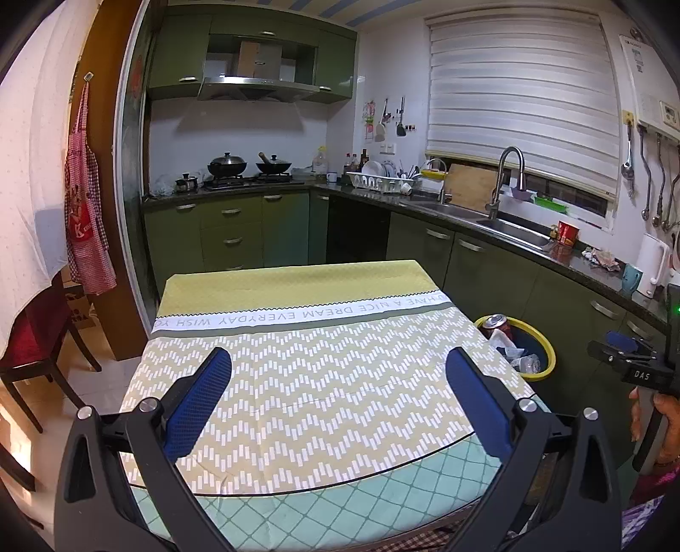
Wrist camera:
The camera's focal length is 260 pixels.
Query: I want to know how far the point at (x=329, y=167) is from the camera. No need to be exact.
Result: 2.43 m.
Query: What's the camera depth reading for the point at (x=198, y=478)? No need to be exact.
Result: 0.18 m.
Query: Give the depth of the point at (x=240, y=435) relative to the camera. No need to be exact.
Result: 0.24 m.
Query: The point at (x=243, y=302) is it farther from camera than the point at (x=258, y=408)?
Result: Yes.
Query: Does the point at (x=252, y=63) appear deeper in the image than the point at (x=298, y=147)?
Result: No.
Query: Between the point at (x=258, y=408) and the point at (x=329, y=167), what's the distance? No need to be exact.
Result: 2.50 m.
